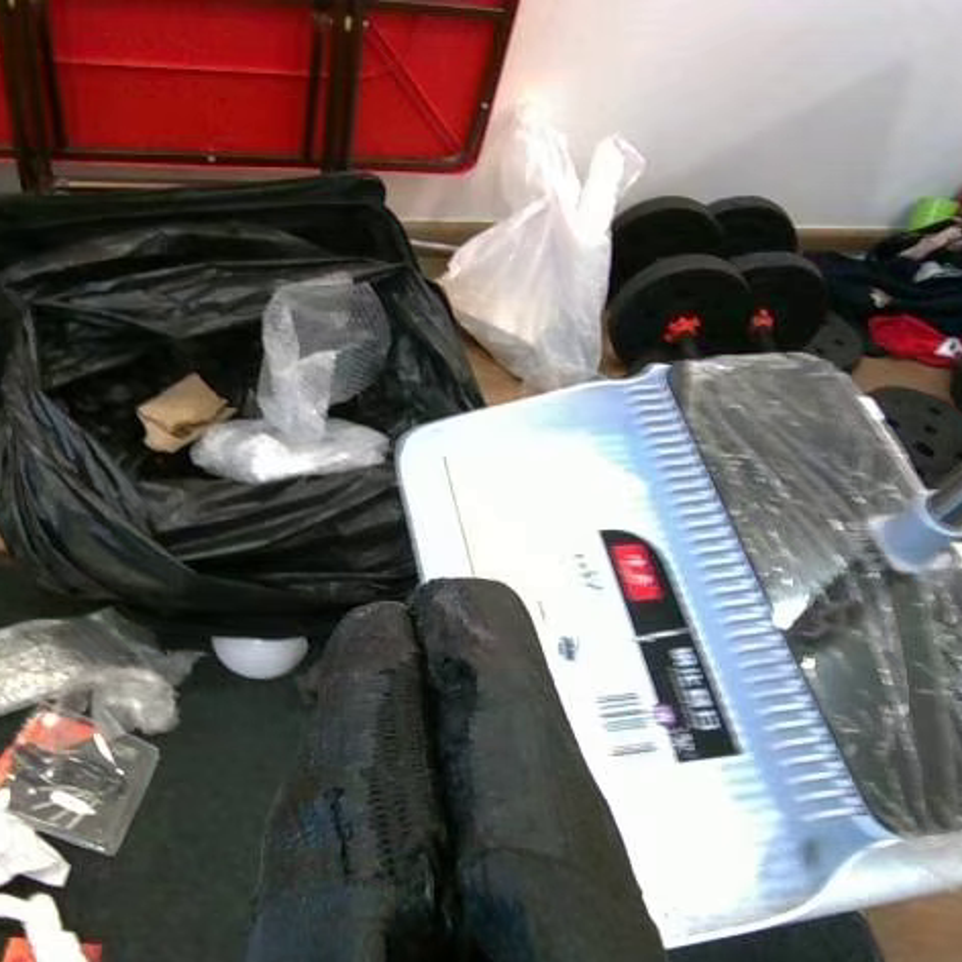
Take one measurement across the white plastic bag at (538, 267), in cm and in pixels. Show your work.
True size ≈ 29.6 cm
Endpoints: (505, 368), (573, 165)
Size in pixels = √((573 - 505)² + (368 - 165)²) = 214 px
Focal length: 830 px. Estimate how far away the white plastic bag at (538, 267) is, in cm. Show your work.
Depth = focal length · true size / size in pixels = 830 · 29.6 / 214 = 114.8 cm
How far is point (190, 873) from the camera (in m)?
0.740
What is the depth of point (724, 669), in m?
0.406
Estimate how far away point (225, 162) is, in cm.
113.6
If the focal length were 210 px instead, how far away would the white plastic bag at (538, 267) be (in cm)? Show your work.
Depth = focal length · true size / size in pixels = 210 · 29.6 / 214 = 29.0 cm
